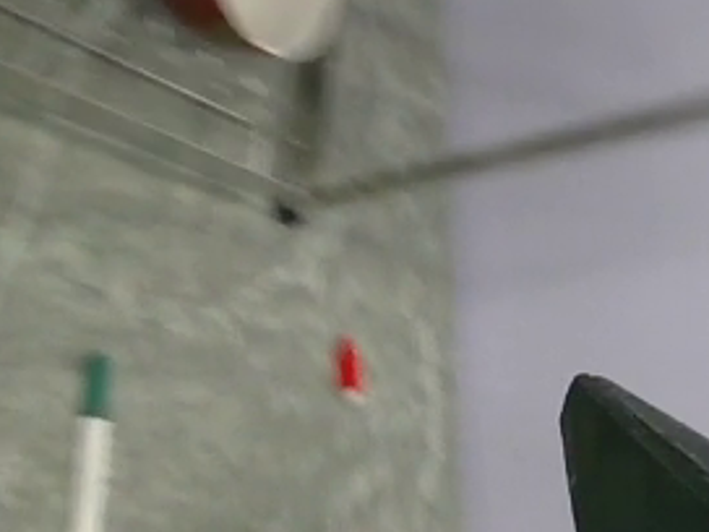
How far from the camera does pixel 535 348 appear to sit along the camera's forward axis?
0.810 meters

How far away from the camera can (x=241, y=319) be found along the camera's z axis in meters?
0.583

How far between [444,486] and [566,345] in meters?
0.146

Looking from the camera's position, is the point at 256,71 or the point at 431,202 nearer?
the point at 256,71

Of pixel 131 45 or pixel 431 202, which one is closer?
pixel 131 45

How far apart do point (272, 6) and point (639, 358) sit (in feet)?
1.324

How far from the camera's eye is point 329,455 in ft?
2.094

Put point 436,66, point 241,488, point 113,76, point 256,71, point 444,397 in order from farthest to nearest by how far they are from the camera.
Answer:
point 436,66
point 444,397
point 256,71
point 241,488
point 113,76

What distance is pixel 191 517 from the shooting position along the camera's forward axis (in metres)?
0.527

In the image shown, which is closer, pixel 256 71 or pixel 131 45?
pixel 131 45

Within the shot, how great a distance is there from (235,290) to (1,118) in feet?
0.575

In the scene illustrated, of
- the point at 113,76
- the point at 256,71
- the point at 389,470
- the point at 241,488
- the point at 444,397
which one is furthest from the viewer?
the point at 444,397

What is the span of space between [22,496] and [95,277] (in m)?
0.111

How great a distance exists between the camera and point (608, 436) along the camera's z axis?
0.421 ft

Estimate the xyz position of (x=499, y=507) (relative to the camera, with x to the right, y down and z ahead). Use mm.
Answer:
(113, 190, 810)

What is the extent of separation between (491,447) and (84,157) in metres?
0.449

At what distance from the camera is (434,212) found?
794mm

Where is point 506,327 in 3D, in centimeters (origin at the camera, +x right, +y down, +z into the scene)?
(12.1, 4.9, 82.5)

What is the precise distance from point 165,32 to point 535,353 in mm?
404

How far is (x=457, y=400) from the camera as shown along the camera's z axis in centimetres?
78.8

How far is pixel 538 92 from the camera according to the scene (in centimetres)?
83.6

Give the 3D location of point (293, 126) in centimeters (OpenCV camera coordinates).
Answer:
(-3.8, -8.4, 61.9)

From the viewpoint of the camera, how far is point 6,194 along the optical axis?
1.491 ft
